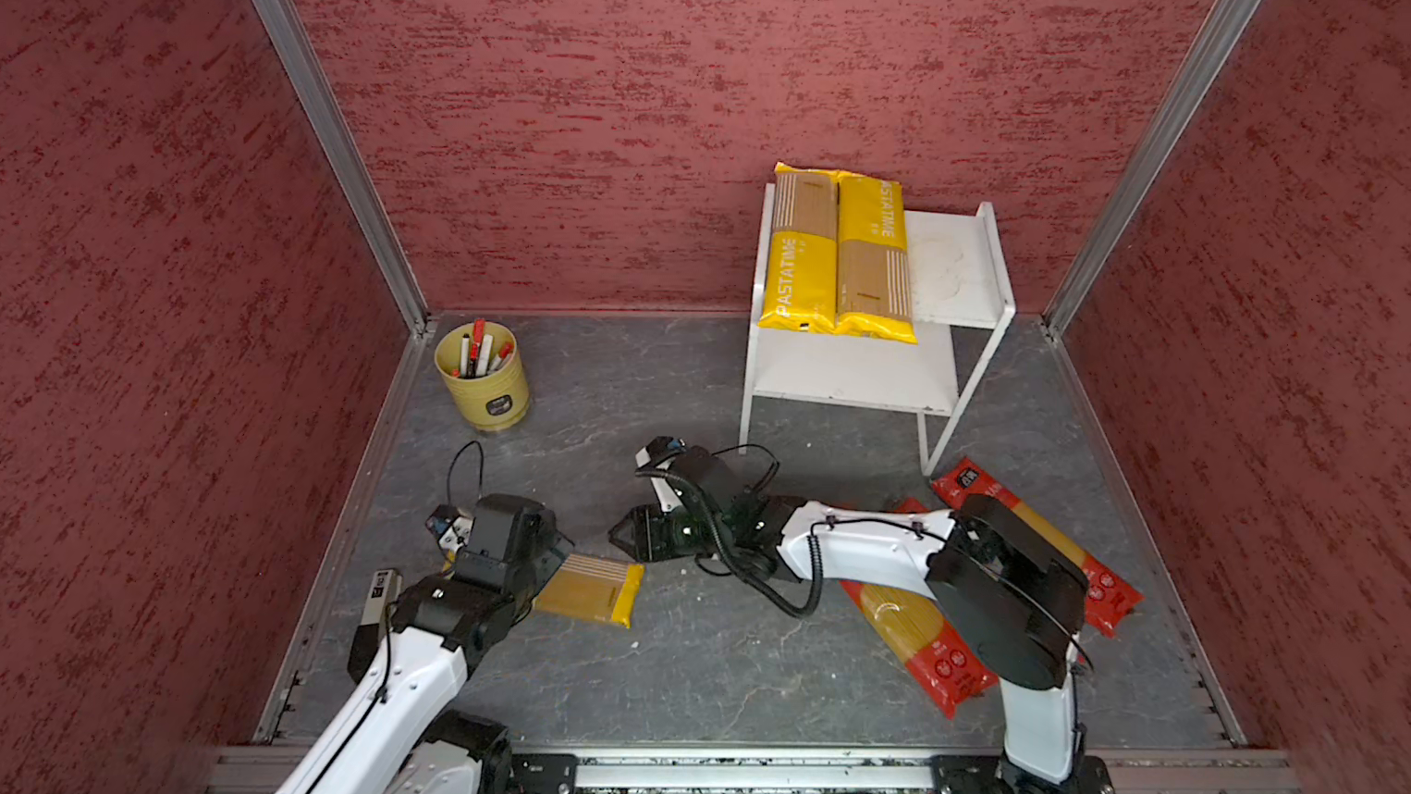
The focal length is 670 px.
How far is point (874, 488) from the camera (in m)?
1.01
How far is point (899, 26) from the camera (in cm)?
85.9
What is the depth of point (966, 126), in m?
0.97
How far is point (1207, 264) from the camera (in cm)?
90.6
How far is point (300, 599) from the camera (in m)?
0.93
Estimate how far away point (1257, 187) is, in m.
0.83
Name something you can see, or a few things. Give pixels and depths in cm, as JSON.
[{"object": "yellow chopstick holder cup", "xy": [481, 365], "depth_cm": 102.2}]
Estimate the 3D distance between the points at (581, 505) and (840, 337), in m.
0.48
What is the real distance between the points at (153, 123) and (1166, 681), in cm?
131.3
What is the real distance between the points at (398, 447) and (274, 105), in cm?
50.4
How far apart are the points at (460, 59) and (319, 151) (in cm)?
26.3
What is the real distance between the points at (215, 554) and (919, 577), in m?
0.77
